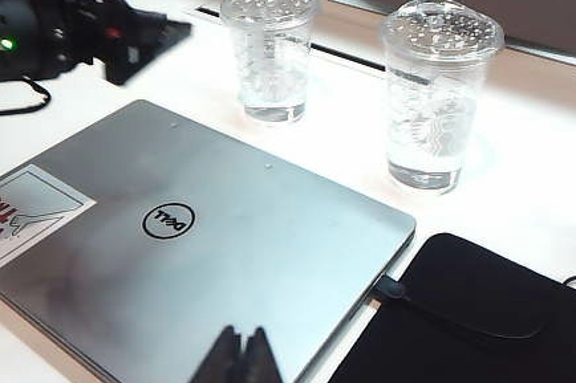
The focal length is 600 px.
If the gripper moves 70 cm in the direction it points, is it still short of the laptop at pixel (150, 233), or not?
nope
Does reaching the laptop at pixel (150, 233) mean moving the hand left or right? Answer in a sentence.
Measured against the claw, the laptop at pixel (150, 233) lies left.
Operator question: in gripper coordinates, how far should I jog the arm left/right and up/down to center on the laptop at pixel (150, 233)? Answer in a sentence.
It's 11.4 cm to the left and 23.6 cm down in the gripper's frame.
